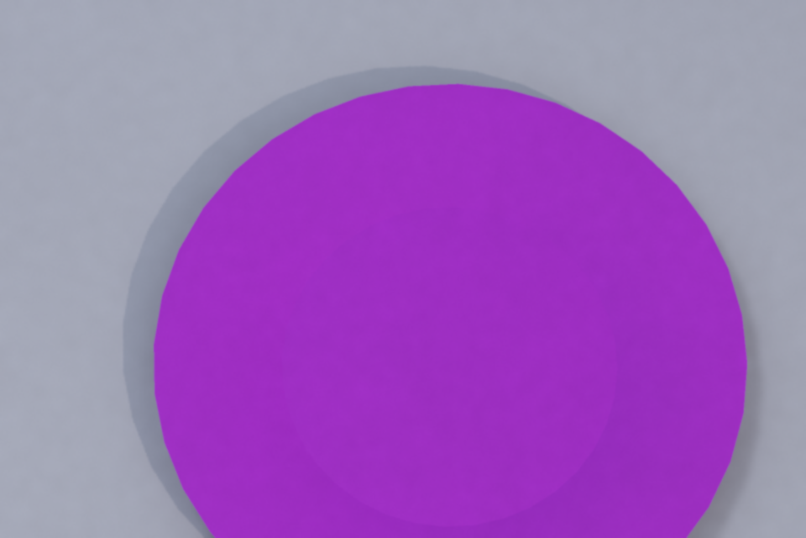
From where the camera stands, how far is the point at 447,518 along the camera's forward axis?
0.819 metres

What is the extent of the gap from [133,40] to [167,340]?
126mm

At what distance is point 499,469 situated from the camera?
32.49 inches

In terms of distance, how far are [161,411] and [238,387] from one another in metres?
0.029

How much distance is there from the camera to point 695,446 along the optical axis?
0.819m

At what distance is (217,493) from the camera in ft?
2.668

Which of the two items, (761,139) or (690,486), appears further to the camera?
(761,139)

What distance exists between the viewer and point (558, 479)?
2.703 feet

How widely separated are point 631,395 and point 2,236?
9.30 inches

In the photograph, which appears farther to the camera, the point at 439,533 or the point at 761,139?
the point at 761,139

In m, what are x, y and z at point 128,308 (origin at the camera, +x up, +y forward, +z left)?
(-0.014, 0.851, 0.099)

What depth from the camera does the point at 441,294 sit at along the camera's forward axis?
0.848 m

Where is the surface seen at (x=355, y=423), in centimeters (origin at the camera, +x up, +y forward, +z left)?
(-5.4, 83.1, 1.7)

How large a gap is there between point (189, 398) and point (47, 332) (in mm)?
62

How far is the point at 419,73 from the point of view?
88.3 cm

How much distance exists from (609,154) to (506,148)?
0.038m

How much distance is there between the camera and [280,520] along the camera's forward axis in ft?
2.663

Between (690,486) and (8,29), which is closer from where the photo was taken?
(690,486)

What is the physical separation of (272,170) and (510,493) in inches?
5.76

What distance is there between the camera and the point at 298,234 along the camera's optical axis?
85.1 cm

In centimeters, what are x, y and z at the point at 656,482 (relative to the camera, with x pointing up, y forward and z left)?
(-7.4, 81.6, -8.8)
